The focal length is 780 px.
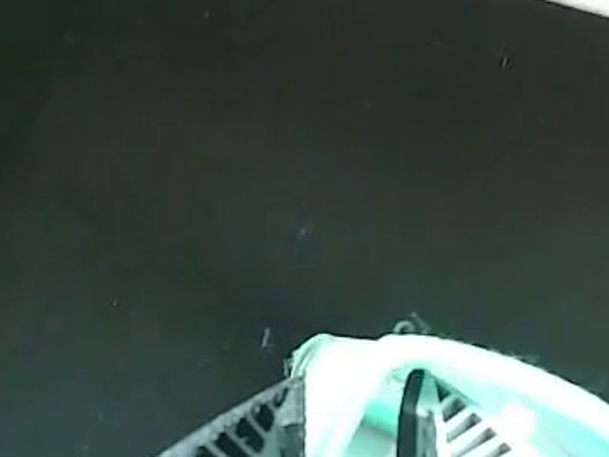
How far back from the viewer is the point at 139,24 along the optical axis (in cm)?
32.1

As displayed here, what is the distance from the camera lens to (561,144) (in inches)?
13.20

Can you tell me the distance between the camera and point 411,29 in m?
0.338

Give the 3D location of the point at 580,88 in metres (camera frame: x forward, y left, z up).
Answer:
(0.344, -0.123, 0.062)

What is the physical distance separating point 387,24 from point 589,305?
0.146m

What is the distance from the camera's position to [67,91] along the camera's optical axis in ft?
1.017

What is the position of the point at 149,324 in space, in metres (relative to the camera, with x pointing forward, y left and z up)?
(0.291, 0.057, -0.036)

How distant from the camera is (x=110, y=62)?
12.42 inches

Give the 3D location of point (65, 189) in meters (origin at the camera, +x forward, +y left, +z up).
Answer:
(0.300, 0.089, 0.014)

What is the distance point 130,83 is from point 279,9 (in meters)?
0.069

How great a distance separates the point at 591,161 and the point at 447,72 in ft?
0.243

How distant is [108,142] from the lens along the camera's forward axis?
30.7 cm

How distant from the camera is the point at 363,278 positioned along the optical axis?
30.6cm

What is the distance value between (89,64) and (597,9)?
0.224 metres

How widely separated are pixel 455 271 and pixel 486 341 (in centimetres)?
3.1

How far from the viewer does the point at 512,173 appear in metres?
0.328

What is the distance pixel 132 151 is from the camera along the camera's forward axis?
0.307 metres

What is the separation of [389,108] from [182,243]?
4.05 inches
